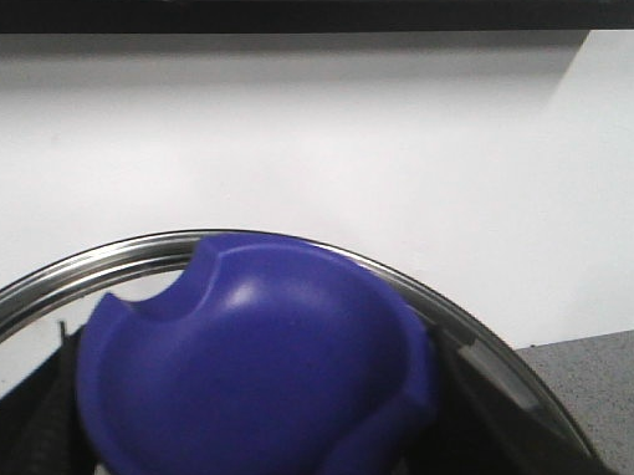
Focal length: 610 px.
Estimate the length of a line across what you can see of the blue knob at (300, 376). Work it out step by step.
Real size ≈ 5.3 cm
Opposite edges: (77, 376), (434, 376)
Apparent size = 434 - 77 = 357 px
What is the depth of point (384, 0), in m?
0.313
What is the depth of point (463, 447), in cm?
7.7
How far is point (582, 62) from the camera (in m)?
0.450
